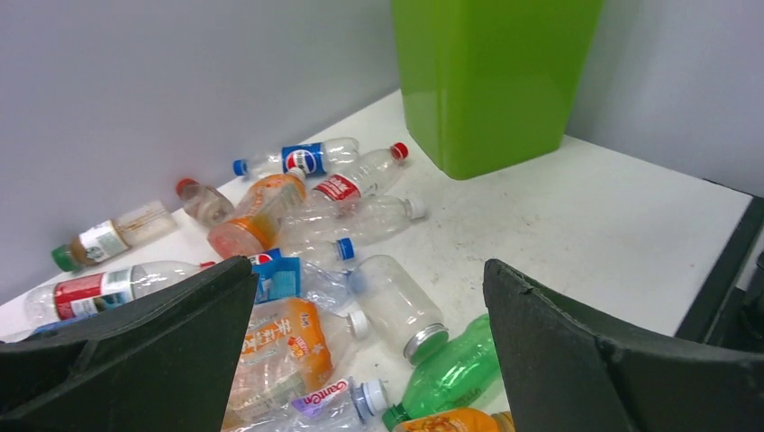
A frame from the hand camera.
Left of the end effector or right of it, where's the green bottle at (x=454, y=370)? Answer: right
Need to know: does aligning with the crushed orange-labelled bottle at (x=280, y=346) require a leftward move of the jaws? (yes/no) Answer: yes
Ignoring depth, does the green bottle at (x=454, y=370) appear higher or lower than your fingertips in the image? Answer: lower
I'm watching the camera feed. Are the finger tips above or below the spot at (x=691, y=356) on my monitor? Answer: above
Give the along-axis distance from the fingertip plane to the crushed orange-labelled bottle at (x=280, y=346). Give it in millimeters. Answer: 72 mm
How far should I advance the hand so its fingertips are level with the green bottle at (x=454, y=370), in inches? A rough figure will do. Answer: 2 in
